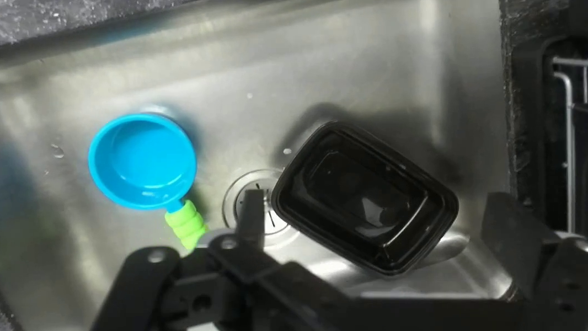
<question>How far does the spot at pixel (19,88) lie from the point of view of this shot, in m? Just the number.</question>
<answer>0.456</answer>
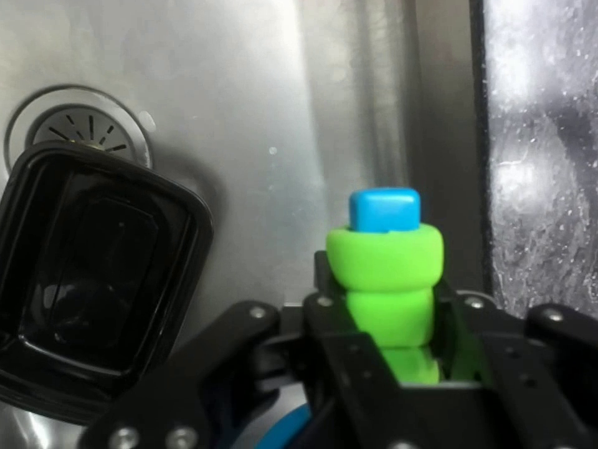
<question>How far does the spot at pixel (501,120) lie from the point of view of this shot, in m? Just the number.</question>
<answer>0.229</answer>
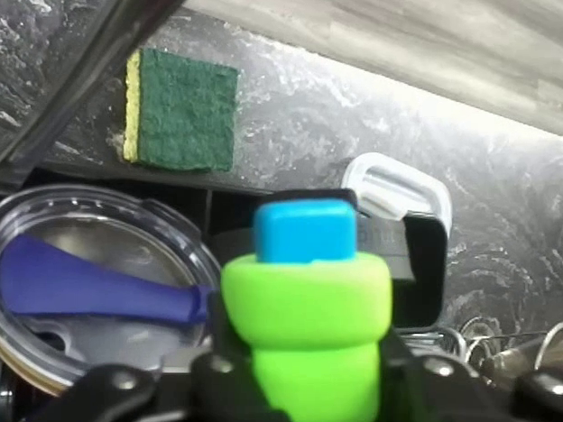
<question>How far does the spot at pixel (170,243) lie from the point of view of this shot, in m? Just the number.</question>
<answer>0.241</answer>
